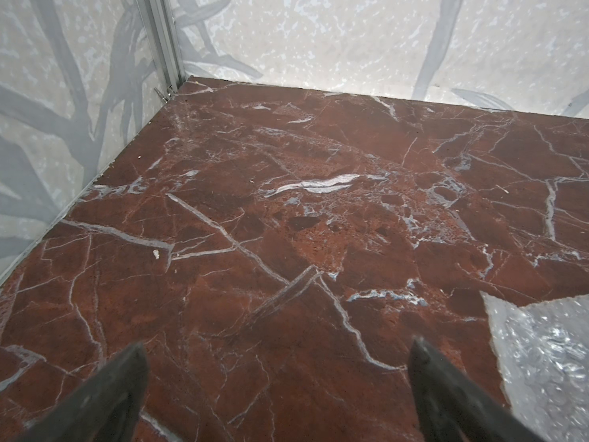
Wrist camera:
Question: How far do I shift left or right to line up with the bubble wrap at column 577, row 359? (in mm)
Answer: Right 186 mm

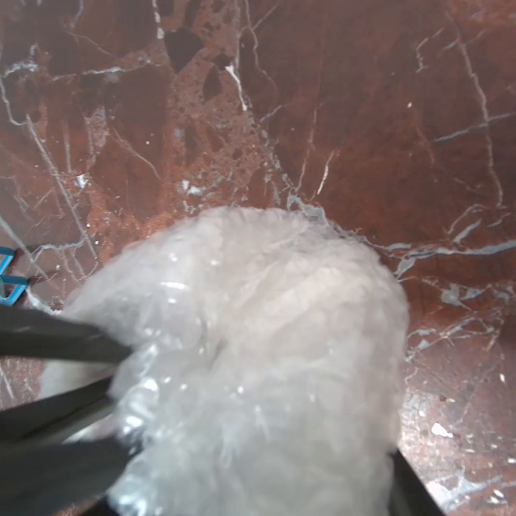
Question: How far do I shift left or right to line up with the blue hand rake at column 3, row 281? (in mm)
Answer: Left 290 mm

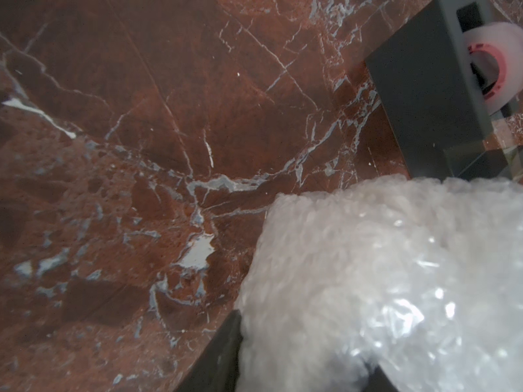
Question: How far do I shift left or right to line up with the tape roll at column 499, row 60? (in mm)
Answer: Right 118 mm

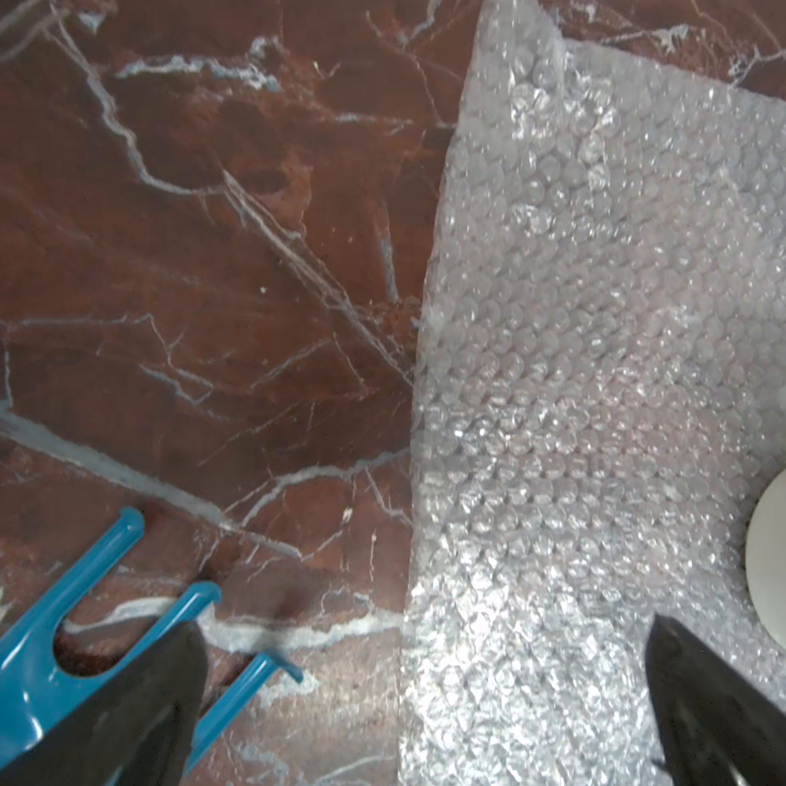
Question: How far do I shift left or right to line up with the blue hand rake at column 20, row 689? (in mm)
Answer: Left 124 mm

